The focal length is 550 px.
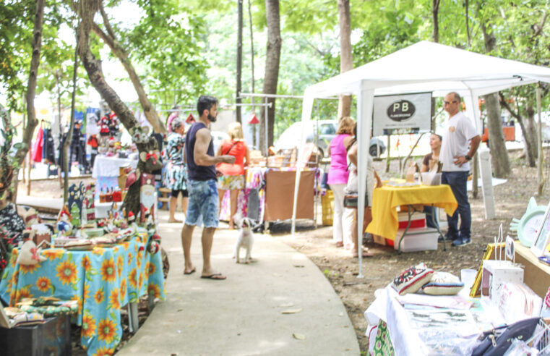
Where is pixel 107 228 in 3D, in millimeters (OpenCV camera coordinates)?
(-1309, 392, 4258)

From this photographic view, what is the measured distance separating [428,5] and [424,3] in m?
0.25

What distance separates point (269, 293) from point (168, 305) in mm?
1022

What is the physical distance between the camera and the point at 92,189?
439 centimetres

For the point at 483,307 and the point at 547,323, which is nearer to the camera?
the point at 547,323

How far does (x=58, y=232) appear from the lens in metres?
4.01

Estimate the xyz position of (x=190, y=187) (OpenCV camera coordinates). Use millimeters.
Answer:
(-860, 99, 5547)

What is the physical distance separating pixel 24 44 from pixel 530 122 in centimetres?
1391

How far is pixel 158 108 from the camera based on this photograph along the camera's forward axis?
2148 centimetres

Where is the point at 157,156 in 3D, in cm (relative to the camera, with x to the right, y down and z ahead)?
(-110, -20, 511)

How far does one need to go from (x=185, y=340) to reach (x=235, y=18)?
28.9 metres

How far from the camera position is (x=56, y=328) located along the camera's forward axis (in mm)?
3381

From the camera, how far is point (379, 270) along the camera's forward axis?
6.41 metres

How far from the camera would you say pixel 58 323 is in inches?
134

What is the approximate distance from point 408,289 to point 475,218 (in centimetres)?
711

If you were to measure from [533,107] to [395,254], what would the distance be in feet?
35.3

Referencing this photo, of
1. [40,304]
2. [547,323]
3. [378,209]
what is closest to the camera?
[547,323]

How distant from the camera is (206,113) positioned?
5480 millimetres

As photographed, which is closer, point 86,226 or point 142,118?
point 86,226

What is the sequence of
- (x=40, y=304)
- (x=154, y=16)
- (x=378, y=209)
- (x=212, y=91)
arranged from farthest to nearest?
(x=212, y=91), (x=154, y=16), (x=378, y=209), (x=40, y=304)

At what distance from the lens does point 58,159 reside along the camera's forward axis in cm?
1508

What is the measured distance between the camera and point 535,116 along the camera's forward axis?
1958 centimetres
